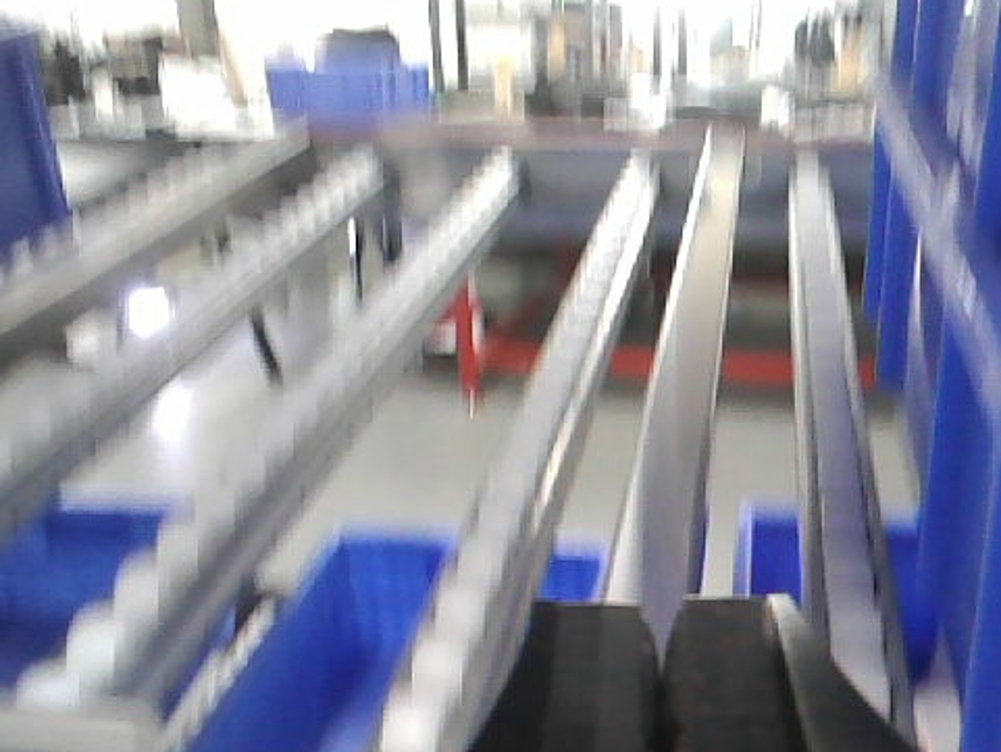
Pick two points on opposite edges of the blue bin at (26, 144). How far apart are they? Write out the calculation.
Real span ~ 16.2 cm
Opposite edges: (26, 32), (26, 236)
Apparent span = 236 - 32 = 204 px
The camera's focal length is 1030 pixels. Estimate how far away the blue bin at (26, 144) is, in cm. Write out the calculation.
Distance from the camera = focal length * real span / apparent span = 1030 * 16.2 / 204 = 81.8 cm
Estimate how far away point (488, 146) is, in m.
1.088
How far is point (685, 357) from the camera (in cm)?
63.1
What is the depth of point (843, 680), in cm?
9.7
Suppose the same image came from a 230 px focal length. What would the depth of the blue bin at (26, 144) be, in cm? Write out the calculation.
Distance from the camera = focal length * real span / apparent span = 230 * 16.2 / 204 = 18.3 cm
